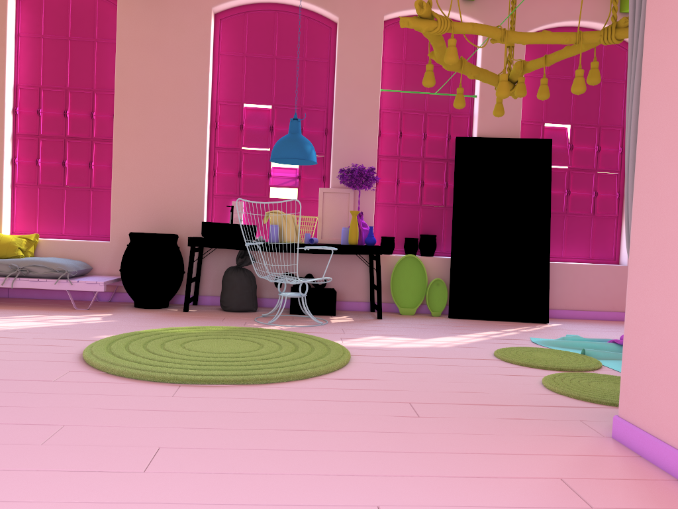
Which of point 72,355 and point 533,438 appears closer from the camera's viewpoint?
point 533,438

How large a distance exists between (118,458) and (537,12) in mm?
7067

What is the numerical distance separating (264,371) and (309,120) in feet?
14.5

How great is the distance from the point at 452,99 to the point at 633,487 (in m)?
5.95

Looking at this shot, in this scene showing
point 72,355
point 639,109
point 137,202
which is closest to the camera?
point 639,109

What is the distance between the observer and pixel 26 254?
6.74 metres

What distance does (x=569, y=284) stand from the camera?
7.42 m

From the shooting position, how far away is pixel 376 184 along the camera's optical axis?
7.38 metres

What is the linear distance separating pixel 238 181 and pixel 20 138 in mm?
2632

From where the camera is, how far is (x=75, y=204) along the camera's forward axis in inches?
281

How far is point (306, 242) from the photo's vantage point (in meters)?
6.67

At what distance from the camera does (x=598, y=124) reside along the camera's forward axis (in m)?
7.58

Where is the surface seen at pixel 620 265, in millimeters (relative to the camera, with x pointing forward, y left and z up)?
(7476, -3579, -53)

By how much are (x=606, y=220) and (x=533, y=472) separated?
20.1ft

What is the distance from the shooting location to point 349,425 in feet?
9.21

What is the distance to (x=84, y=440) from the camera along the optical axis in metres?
2.46

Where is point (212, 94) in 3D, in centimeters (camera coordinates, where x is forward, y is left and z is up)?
(718, 154, 204)

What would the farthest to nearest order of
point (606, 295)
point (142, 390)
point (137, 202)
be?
point (606, 295) → point (137, 202) → point (142, 390)

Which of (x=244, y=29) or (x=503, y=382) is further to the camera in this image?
(x=244, y=29)

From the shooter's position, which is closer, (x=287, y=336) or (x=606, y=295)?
(x=287, y=336)

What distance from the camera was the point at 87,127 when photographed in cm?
710

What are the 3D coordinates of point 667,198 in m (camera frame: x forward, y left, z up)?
(2.51, -1.40, 0.27)

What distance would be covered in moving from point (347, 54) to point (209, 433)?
5.57 metres
